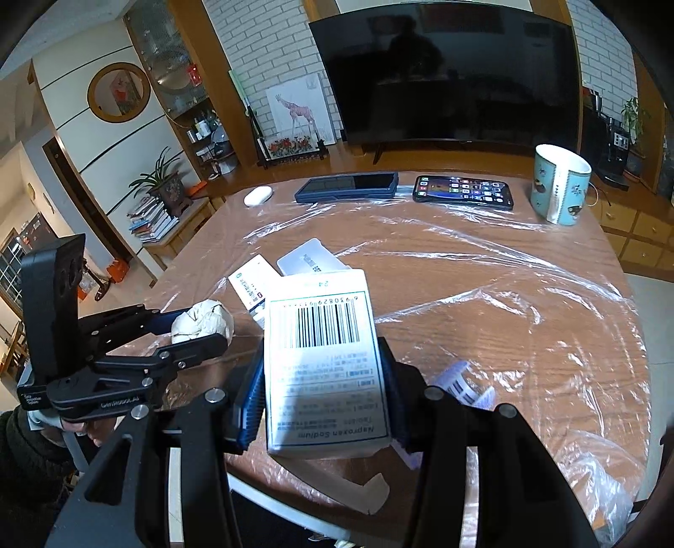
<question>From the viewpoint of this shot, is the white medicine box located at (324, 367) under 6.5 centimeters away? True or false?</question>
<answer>false</answer>
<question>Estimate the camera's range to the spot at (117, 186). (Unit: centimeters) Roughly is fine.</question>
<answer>approximately 121 centimeters</answer>
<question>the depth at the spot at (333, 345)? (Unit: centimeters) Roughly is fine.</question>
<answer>approximately 10 centimeters</answer>
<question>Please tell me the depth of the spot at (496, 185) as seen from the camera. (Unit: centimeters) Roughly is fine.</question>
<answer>approximately 29 centimeters</answer>
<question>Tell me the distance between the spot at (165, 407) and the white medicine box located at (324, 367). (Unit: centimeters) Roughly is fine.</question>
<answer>approximately 24 centimeters</answer>
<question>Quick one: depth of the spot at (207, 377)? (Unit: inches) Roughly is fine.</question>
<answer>approximately 9 inches</answer>
